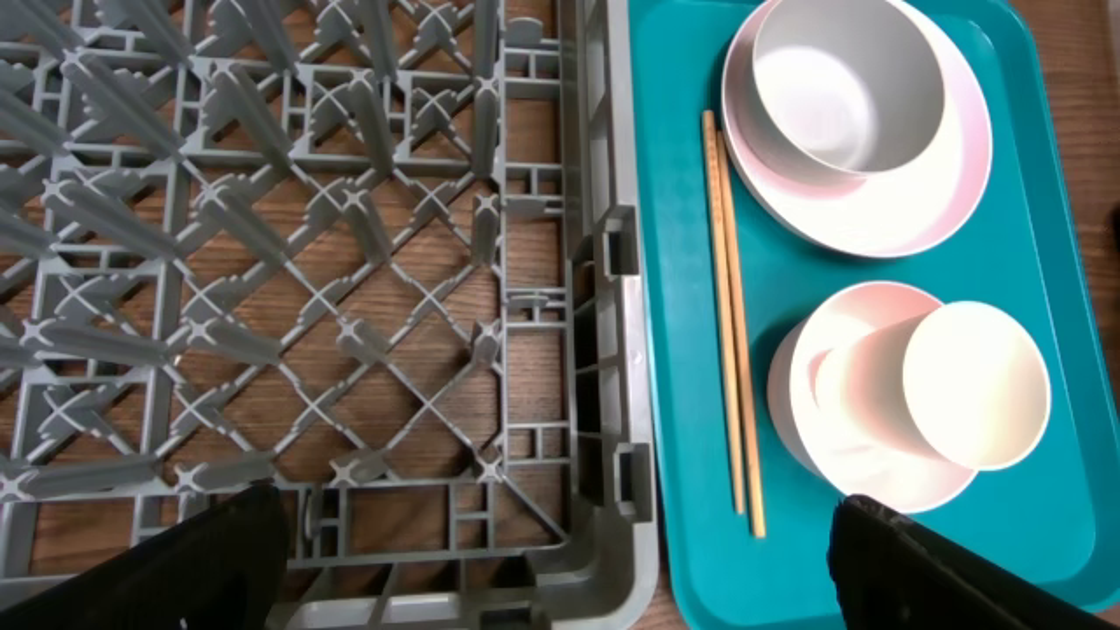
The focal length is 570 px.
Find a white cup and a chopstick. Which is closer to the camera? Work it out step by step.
White cup: pixel (938, 384), depth ≈ 25.4 cm
Chopstick: pixel (725, 177), depth ≈ 34.6 cm
Comparison: 25.4 < 34.6
Closer to the camera: white cup
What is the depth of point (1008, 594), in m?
0.06
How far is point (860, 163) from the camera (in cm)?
36.0
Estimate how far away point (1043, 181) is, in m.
0.38
